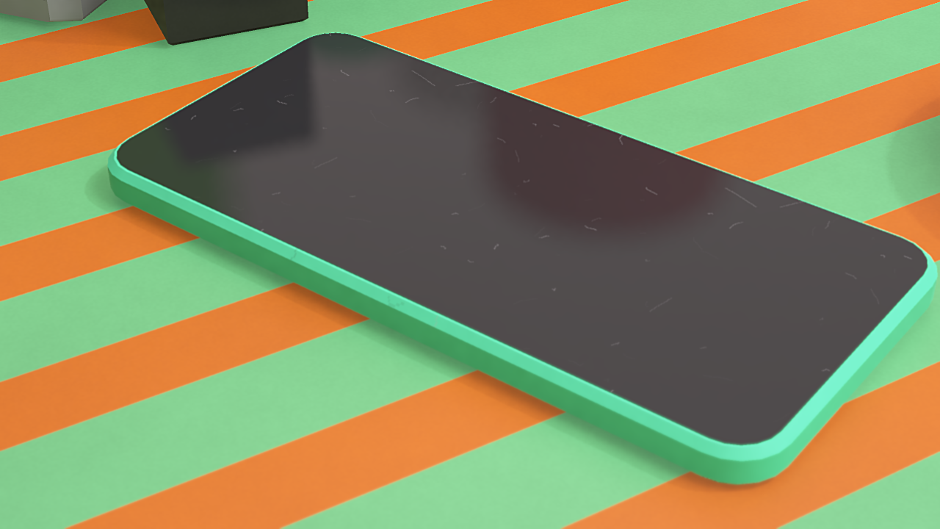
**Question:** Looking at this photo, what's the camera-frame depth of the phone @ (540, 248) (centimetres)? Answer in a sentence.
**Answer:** I'd say 31cm.

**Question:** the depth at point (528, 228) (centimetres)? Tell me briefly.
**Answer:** 32cm or so.

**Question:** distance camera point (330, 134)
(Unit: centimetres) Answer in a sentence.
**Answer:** The depth is 34cm.

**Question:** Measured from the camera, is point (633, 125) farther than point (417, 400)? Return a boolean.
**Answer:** True

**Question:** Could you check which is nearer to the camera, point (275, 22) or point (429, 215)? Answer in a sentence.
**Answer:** Point (429, 215) is the nearer one.

